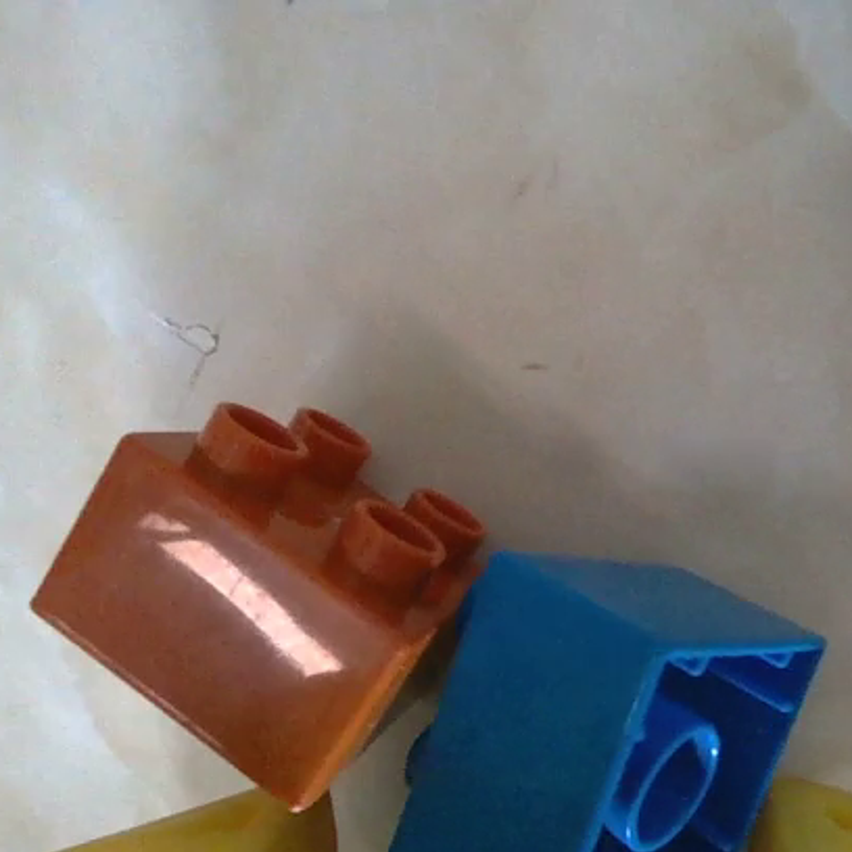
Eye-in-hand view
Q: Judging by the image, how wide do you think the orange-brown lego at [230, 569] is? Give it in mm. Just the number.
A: 32
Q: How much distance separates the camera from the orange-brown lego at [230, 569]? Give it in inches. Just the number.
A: 2.8
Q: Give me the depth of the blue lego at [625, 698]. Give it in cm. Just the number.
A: 6.3
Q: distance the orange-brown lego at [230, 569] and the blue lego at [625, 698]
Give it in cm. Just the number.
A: 3.5
